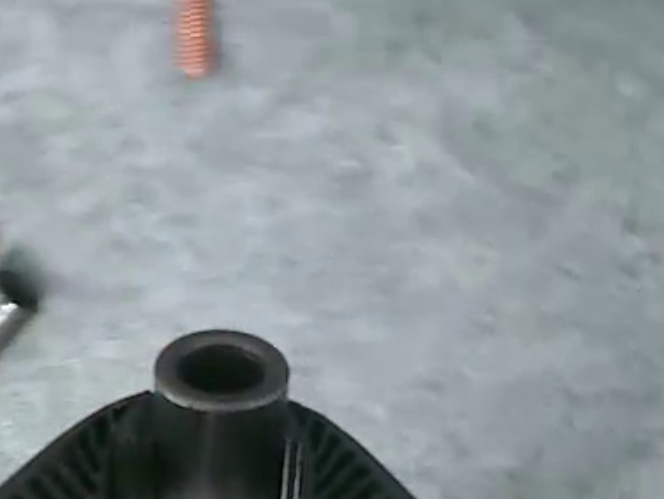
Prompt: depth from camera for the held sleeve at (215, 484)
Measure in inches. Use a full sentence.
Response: The depth of the held sleeve at (215, 484) is 4.3 in.

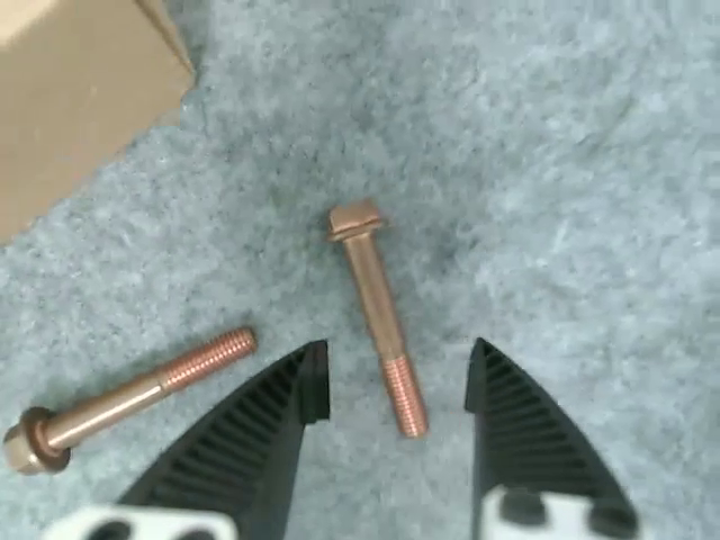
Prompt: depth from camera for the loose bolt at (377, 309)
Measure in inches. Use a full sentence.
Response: The depth of the loose bolt at (377, 309) is 6.1 in.

